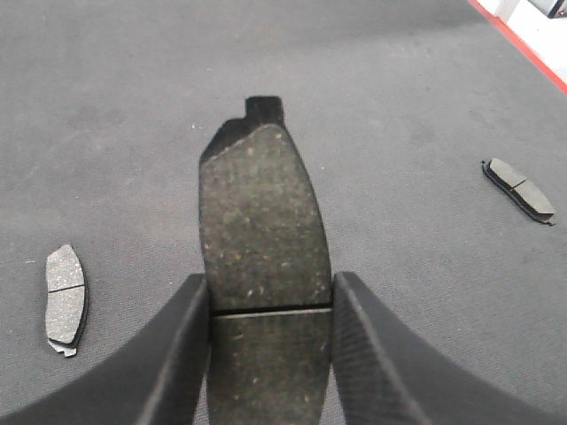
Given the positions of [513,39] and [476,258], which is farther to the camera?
[513,39]

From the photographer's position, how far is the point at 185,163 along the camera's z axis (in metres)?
0.543

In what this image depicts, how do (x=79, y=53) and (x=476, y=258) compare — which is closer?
(x=476, y=258)

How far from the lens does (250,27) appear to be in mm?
739

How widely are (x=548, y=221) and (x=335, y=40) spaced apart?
427 millimetres

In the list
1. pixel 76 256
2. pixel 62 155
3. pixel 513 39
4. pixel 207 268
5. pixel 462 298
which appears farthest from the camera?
pixel 513 39

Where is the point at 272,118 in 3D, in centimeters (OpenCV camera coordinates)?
(0.0, -2.1, 12.2)

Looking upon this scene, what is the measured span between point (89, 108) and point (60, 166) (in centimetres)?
10.3

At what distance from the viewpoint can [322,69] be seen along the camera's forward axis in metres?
0.690

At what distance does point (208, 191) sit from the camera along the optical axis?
0.386 ft

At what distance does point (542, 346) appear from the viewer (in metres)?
0.453

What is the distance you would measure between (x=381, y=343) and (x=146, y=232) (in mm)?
423

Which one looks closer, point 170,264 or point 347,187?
point 170,264

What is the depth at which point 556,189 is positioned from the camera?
58.9 centimetres

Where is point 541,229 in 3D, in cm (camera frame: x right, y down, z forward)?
(33.1, 4.4, 54.4)

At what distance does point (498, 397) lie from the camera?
6.9 centimetres

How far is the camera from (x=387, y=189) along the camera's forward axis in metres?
0.555

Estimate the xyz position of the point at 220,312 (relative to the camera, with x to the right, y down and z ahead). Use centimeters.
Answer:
(-1.4, 3.1, 11.3)

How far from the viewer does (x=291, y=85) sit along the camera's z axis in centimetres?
65.8

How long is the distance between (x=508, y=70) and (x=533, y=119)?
0.120 m

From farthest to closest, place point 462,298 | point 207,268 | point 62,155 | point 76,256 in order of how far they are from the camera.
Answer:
point 62,155
point 462,298
point 76,256
point 207,268

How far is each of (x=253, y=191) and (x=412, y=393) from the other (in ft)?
0.210

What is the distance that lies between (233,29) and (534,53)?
53.8cm
